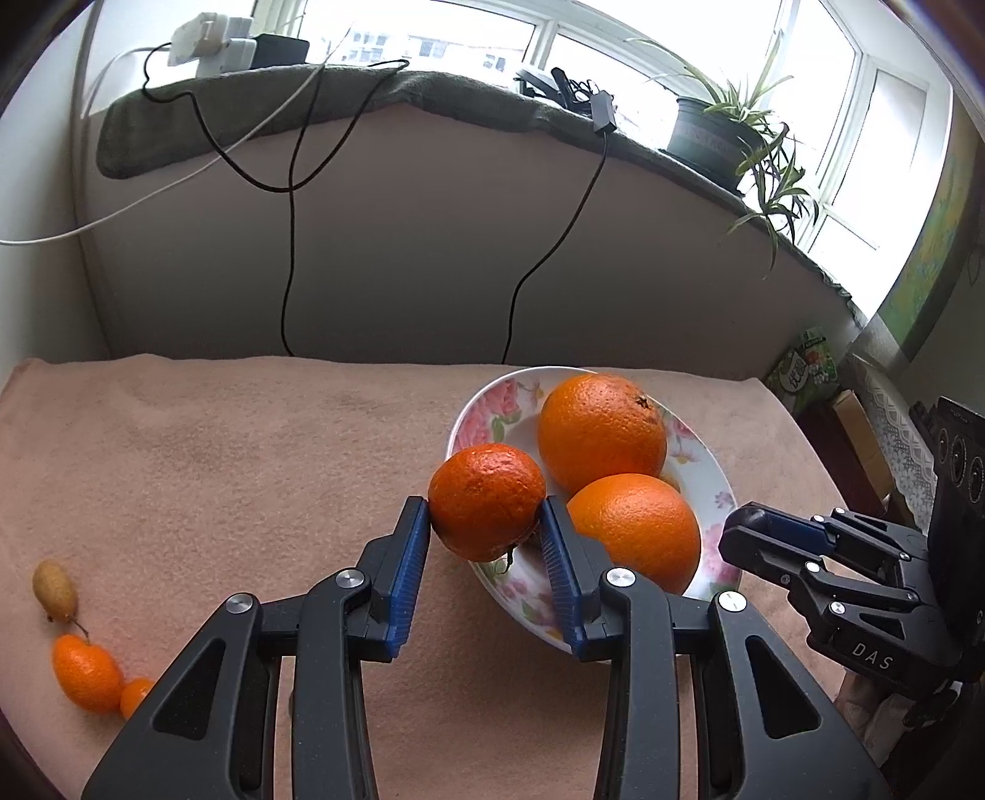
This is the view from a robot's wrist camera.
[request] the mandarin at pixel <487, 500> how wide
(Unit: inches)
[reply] 1.5 in
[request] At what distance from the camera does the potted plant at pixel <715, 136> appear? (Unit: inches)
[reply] 13.4 in
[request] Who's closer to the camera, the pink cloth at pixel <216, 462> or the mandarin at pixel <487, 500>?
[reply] the mandarin
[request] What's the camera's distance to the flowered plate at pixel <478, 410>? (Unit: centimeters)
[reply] 19.5 cm
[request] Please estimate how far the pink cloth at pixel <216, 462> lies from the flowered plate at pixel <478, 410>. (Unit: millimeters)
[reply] 143 mm
